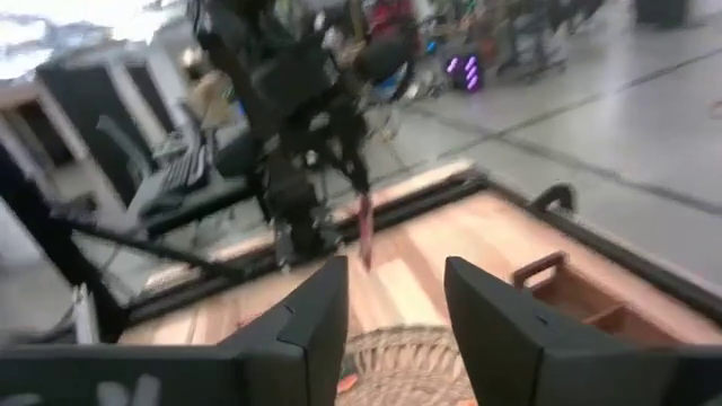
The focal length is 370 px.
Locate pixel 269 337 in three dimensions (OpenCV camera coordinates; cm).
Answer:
(-1.5, 2.2, 6.1)

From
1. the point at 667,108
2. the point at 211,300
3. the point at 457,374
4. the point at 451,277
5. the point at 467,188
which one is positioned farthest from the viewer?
the point at 667,108

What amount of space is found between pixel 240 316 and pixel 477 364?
556 millimetres

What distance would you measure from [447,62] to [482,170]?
14.438 feet

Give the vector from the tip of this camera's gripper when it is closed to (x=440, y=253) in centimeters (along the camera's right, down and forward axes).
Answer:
(11.3, 5.9, 46.9)

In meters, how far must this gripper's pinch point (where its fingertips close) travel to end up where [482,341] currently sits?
0.035

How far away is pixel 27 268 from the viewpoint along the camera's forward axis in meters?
3.311

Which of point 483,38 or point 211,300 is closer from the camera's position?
point 211,300

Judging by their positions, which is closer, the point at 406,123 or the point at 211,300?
the point at 211,300

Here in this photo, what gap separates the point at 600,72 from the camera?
3865 mm

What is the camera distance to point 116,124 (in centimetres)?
292.0

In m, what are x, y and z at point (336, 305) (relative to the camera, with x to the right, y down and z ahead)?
(-0.006, 0.023, 0.082)

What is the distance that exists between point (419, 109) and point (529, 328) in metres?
4.798

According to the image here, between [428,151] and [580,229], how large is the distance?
280.6cm

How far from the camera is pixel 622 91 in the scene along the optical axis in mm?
3233

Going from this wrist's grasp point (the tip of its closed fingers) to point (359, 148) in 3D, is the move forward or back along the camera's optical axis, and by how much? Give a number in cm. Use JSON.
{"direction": "forward", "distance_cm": 22.2}

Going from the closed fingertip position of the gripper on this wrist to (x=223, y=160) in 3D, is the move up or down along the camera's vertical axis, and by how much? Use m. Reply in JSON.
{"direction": "up", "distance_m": 0.056}

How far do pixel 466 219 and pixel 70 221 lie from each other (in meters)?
0.630

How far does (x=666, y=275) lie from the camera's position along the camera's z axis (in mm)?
402

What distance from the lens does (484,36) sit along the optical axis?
4.405m

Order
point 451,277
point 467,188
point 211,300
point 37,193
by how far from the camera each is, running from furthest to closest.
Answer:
1. point 467,188
2. point 211,300
3. point 37,193
4. point 451,277

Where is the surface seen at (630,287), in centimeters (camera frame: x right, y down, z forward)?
(31.0, 9.6, 41.9)

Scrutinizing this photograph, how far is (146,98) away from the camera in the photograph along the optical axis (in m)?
3.588

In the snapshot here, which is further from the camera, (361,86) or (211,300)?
(211,300)

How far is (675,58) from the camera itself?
3.619m

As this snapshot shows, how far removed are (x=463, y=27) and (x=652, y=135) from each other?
2.765 meters

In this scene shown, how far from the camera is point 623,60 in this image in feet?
13.216
